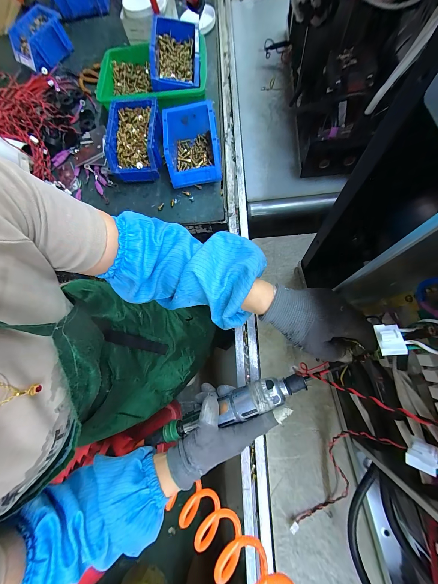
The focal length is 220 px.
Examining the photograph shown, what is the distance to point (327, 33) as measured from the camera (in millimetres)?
427

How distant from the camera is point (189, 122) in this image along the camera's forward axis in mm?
475

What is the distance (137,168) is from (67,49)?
0.545 meters

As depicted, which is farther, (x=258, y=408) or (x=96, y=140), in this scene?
(x=96, y=140)

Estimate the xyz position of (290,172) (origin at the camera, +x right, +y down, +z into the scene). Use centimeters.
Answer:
(16.5, -27.5, 50.1)

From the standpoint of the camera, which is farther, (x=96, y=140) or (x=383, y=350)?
(x=96, y=140)

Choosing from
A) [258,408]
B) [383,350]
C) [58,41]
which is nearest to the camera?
[383,350]

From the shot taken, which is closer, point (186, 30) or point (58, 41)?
point (186, 30)

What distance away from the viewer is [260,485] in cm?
34.7

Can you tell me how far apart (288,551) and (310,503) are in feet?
0.237

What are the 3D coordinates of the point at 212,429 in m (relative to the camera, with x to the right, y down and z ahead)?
(-0.009, 0.169, 0.268)

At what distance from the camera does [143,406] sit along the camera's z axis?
556 millimetres

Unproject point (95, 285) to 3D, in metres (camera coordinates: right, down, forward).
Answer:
(-0.249, -0.014, 0.439)

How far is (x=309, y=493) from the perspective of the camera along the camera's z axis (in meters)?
0.341

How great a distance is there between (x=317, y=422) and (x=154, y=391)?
393 millimetres

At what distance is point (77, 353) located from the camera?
0.229m

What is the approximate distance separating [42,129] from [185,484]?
0.787 meters

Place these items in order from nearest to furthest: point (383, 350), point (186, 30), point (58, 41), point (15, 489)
point (383, 350) → point (15, 489) → point (186, 30) → point (58, 41)

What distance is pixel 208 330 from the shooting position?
613 millimetres

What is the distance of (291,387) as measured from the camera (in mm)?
290

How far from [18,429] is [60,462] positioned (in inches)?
3.53

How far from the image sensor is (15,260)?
0.169 m

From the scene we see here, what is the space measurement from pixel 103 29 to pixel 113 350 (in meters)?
0.940
